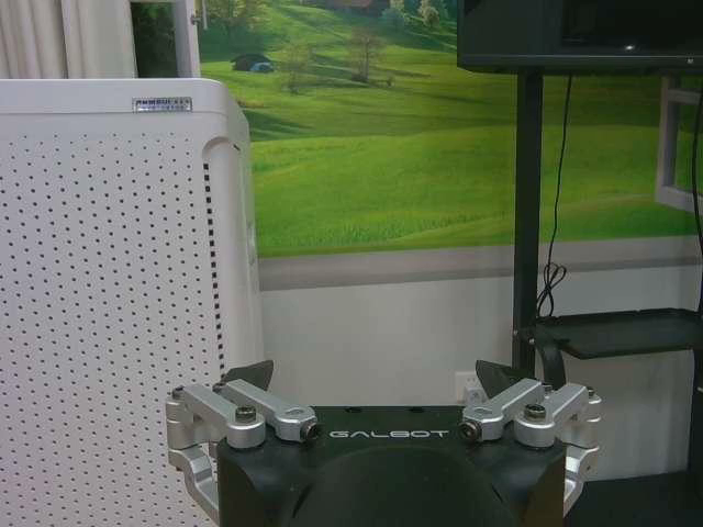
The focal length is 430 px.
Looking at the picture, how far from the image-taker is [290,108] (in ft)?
3.433

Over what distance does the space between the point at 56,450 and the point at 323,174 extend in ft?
2.514

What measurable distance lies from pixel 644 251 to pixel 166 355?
1.227 m

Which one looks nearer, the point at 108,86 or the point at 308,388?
the point at 108,86

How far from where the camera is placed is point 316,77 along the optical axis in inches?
41.02

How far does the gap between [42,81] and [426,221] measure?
831 millimetres

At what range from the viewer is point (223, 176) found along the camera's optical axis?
0.566m

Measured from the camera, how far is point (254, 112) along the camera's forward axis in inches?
40.90

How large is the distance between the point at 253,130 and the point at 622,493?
1388mm

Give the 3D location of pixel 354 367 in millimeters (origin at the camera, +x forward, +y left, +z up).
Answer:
(1157, -6, -262)

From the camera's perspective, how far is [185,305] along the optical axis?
0.565 m

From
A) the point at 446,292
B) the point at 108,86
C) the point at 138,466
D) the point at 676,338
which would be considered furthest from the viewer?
the point at 446,292

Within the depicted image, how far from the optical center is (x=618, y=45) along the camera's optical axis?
84.3 centimetres

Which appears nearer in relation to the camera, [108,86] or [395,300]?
[108,86]

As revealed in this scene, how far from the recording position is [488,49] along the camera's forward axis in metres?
0.811

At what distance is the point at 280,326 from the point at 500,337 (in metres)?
0.595

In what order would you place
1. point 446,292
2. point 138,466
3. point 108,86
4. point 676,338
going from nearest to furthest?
point 108,86 < point 138,466 < point 676,338 < point 446,292

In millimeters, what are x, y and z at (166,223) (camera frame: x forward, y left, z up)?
(548, 236, 58)

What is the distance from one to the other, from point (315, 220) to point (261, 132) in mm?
249

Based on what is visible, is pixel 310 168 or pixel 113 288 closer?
pixel 113 288

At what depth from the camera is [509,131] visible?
1.098 m

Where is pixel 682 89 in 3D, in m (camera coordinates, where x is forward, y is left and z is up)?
(1.122, -0.868, 0.473)

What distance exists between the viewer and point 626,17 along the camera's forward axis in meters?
0.836
